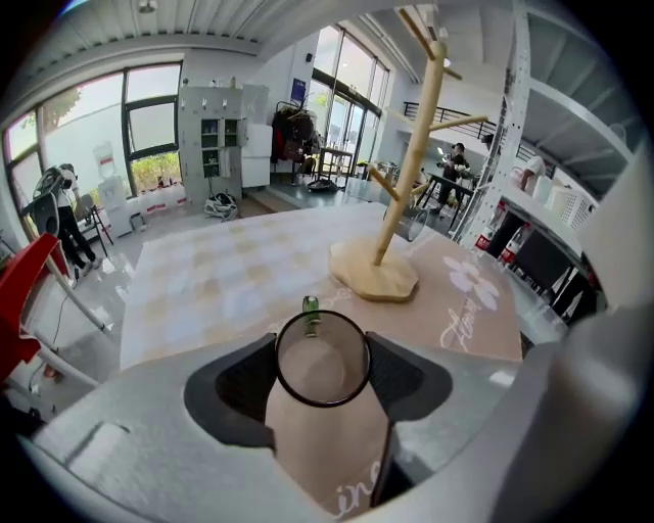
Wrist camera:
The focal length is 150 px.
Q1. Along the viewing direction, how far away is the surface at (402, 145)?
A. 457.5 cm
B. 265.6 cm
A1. A.

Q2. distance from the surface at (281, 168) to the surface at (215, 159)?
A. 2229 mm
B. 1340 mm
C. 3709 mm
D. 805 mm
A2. B.

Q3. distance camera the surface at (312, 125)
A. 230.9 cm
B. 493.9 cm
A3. A.

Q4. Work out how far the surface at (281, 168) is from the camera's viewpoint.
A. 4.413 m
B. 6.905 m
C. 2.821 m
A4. C.

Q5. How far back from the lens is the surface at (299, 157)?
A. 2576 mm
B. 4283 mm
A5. A.

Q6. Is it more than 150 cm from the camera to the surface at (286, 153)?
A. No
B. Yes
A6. B.

